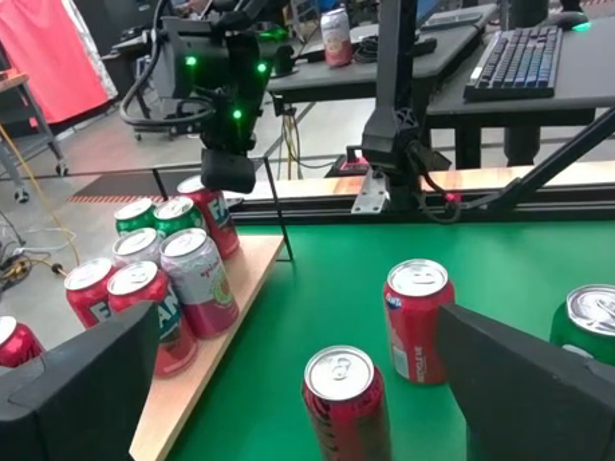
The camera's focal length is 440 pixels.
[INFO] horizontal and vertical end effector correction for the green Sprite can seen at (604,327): 0.24 m right, 0.11 m down
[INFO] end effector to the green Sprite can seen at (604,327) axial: 0.17 m
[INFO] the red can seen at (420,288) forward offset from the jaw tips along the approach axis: 0.26 m
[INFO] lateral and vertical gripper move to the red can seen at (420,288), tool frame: 0.14 m right, 0.12 m down
